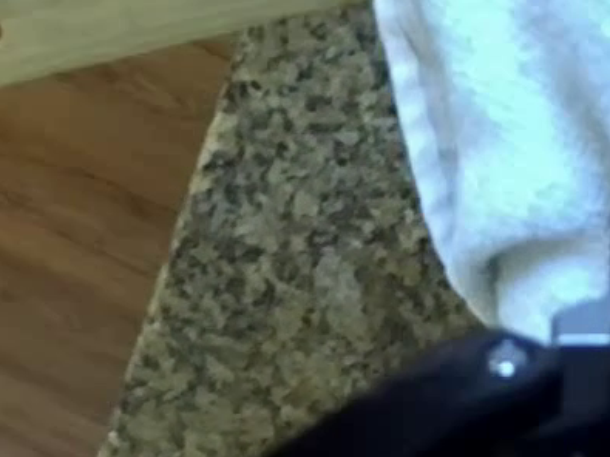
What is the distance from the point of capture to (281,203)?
0.560 m

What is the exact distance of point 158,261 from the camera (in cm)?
190.7

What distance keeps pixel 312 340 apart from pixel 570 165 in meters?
0.468

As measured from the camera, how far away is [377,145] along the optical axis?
52.0 centimetres

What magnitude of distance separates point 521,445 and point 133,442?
24.13 inches

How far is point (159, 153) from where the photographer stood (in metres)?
1.768

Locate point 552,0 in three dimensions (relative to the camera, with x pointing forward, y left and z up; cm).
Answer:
(14.3, -3.2, 3.0)

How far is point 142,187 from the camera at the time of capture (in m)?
1.820

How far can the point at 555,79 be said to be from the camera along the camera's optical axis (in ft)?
0.480

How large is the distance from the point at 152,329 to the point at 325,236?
132 millimetres

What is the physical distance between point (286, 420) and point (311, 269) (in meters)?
0.117

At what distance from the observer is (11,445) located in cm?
234.3

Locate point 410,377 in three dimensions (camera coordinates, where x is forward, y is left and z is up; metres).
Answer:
(0.118, -0.011, -0.015)

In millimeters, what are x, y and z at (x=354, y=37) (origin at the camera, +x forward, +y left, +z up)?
(488, -22, 83)

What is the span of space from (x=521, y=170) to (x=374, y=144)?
370 mm

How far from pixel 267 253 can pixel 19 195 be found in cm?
141.0

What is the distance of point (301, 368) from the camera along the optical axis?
62.6cm

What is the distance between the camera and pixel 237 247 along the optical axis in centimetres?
58.7
